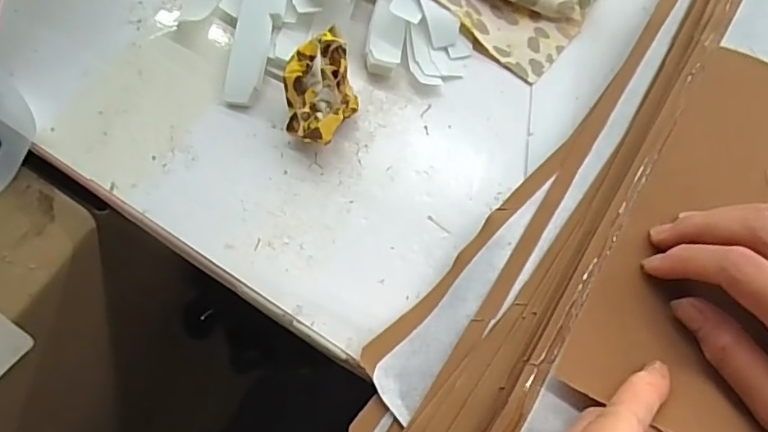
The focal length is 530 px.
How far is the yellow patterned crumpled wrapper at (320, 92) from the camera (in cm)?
30.1
